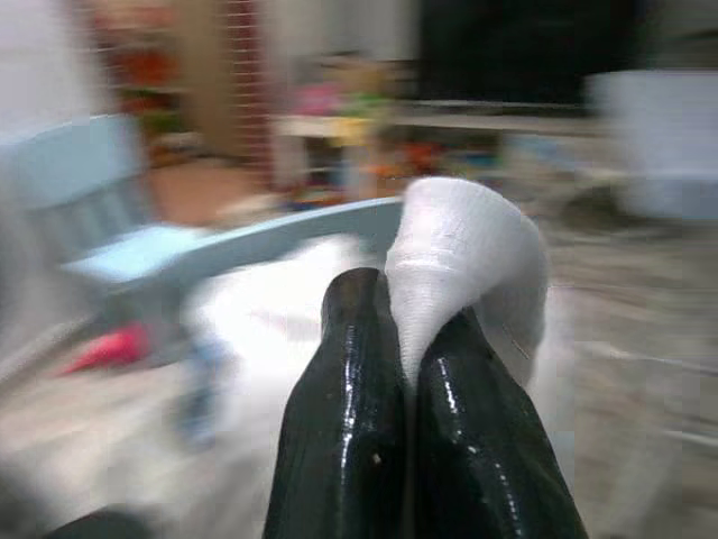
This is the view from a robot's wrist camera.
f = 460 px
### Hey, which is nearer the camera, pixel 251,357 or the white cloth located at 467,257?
The white cloth located at 467,257

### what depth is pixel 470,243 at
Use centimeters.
8.1 centimeters

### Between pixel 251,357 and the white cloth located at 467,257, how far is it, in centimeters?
29.2 centimeters

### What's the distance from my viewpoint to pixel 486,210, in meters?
0.087 meters

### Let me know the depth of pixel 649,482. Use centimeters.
92.5 centimeters

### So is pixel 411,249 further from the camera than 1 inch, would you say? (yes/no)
Yes

